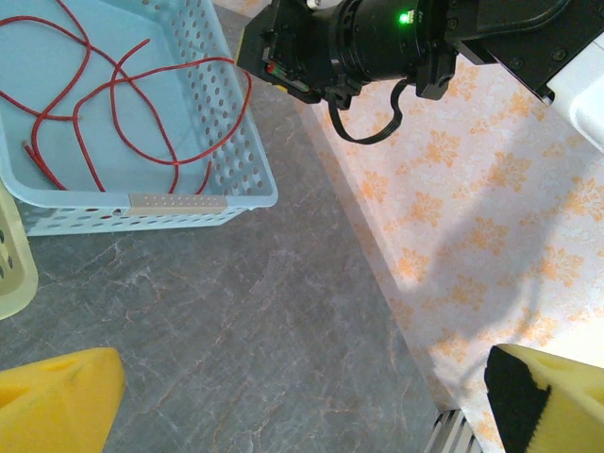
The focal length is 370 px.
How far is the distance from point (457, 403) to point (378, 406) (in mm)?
222

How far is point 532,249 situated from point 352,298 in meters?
0.254

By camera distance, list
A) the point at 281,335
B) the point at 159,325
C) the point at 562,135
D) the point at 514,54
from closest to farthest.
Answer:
the point at 514,54 < the point at 159,325 < the point at 281,335 < the point at 562,135

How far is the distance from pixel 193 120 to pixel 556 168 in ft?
1.478

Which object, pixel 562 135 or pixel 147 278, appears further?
pixel 562 135

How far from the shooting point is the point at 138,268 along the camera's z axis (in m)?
0.313

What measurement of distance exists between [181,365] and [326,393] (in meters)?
0.176

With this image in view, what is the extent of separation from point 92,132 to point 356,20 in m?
0.243

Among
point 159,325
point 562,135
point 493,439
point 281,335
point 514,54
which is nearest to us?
point 514,54

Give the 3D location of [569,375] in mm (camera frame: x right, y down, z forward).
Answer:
(53, 29, 72)

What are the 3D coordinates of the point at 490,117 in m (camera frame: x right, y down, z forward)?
(0.263, -0.150, 0.502)

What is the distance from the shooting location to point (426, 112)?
0.550 metres

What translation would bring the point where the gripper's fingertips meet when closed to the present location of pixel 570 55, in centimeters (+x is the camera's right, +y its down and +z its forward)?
(12.9, -11.7, 8.1)

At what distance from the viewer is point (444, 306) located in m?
0.585

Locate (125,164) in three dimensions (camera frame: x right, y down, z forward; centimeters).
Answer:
(-15.8, -5.8, 33.9)

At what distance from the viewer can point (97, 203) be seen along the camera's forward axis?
0.234m

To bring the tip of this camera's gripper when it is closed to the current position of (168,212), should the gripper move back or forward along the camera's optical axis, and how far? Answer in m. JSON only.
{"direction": "forward", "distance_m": 0.179}

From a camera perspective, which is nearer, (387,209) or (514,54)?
(514,54)

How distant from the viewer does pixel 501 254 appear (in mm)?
523

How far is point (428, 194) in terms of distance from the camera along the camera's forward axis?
56.9cm

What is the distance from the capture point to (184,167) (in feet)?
1.264

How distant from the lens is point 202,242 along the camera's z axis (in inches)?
14.56

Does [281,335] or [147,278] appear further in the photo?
[281,335]

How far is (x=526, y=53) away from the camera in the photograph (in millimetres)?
185

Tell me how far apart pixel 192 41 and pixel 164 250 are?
0.759 ft

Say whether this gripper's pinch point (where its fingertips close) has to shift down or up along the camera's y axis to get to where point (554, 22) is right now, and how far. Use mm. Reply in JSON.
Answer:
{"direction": "up", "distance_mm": 133}

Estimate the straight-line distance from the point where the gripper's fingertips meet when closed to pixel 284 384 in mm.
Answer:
305
